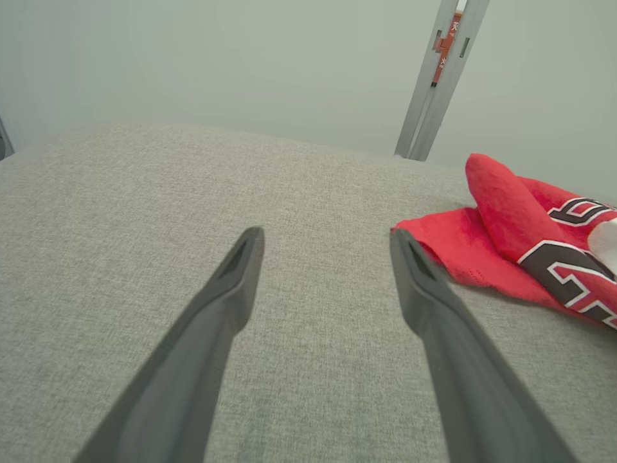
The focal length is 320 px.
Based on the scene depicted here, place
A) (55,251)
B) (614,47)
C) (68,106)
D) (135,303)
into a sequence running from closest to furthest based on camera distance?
1. (135,303)
2. (55,251)
3. (614,47)
4. (68,106)

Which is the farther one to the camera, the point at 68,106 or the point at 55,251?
the point at 68,106

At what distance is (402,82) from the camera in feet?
2.053

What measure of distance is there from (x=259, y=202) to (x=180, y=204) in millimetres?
66

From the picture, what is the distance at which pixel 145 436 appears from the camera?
55 millimetres

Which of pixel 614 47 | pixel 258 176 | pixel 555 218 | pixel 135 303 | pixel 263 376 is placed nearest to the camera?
pixel 263 376

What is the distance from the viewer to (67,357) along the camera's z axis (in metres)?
0.165

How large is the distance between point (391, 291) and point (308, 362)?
0.078 meters

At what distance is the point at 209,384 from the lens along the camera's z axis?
2.75 inches

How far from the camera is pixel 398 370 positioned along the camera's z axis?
179mm

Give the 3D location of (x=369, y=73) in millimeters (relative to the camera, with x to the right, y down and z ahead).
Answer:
(125, -322, 620)

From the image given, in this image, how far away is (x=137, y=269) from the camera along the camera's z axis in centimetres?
21.0

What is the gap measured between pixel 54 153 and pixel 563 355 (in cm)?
47.6

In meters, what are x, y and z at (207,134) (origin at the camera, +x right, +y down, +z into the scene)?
(-0.127, -0.123, 0.393)

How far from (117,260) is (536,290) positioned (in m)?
0.293

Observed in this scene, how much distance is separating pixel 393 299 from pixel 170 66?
26.74 inches

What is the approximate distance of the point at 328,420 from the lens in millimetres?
157

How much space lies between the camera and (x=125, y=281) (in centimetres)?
20.2

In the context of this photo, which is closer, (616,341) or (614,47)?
(616,341)

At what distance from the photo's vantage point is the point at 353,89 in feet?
2.114

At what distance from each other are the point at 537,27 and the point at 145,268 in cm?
73.4

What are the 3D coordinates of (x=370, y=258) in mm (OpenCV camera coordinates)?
(48, 21, 241)

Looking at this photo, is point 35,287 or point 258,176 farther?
point 258,176
